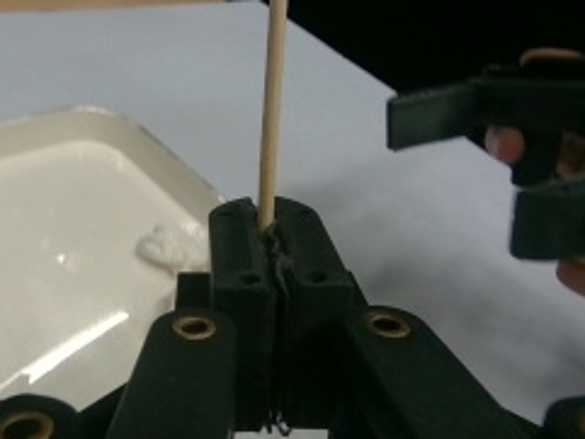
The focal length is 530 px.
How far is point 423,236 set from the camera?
36.8 cm

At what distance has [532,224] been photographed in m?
0.163

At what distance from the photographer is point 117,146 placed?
0.935 feet

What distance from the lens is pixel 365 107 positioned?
49.2cm

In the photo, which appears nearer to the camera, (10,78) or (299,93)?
(10,78)

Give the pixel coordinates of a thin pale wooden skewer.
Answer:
(275, 81)

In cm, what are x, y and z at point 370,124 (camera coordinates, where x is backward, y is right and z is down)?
(-46.7, 6.4, -8.1)

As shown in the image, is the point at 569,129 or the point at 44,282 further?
the point at 569,129

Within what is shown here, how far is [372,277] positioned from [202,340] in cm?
24.7

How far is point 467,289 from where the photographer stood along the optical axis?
0.344 meters

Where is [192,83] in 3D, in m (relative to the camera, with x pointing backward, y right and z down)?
(-0.387, -0.074, -0.101)

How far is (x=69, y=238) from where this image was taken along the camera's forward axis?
0.745 feet

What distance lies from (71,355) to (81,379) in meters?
0.011

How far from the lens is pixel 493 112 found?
25.0 cm

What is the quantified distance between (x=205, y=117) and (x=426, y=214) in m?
0.170

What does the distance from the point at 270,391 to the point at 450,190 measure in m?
0.381

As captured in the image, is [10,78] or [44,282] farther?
[10,78]

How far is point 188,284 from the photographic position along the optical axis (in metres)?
0.086
